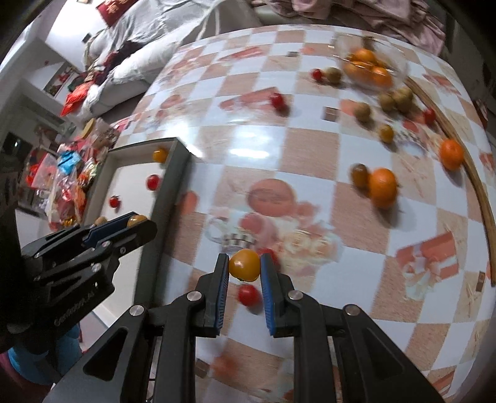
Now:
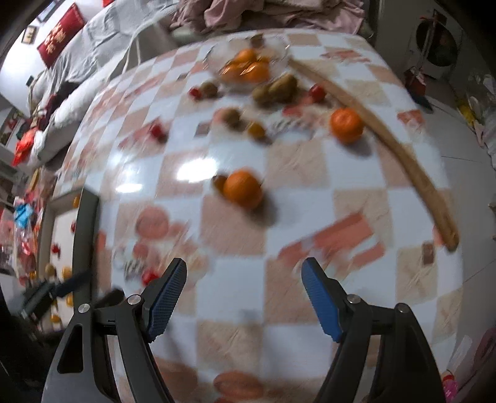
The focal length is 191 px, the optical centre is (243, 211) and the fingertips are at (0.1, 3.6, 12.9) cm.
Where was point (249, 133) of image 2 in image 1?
[379, 133]
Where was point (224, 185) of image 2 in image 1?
[369, 179]
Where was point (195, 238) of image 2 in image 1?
[324, 223]
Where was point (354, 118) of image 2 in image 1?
[459, 151]
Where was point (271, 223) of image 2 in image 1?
[394, 225]
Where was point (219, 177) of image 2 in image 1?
[361, 169]
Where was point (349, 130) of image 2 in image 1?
[455, 160]
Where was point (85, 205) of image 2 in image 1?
[176, 159]
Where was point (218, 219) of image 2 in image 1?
[349, 209]
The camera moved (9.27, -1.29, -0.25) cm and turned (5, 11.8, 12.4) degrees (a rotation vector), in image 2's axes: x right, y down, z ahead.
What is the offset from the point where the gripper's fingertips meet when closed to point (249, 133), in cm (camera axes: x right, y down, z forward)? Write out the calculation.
Same point in image 1: (379, 133)
Lens distortion: too large to triangulate
Depth ~ 19.7 cm
Right of the camera ~ 0.6 cm
Down from the camera ~ -8.6 cm
From the fingertips = (right, down, depth) - fingertips = (0.6, -8.6, 19.7) - (0.1, 3.6, 12.9) = (0.5, -12.2, 6.8) cm
Would closing now pinch that exact spot? no
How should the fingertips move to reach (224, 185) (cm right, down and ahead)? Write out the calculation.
Same point in image 1: (369, 179)
Lens distortion: too large to triangulate
Depth ~ 17.0 cm
Right of the camera = (x - centre x) * depth / focal length = (224 - 243) * 17.0 / 191 = -1.7 cm
Down from the camera = (y - centre y) * depth / focal length = (185 - 211) * 17.0 / 191 = -2.3 cm
From the fingertips = (right, down, depth) - fingertips = (-1.7, -2.3, 17.0) - (0.1, 3.6, 12.9) = (-1.8, -5.9, 4.1) cm
Would closing now pinch that exact spot? no
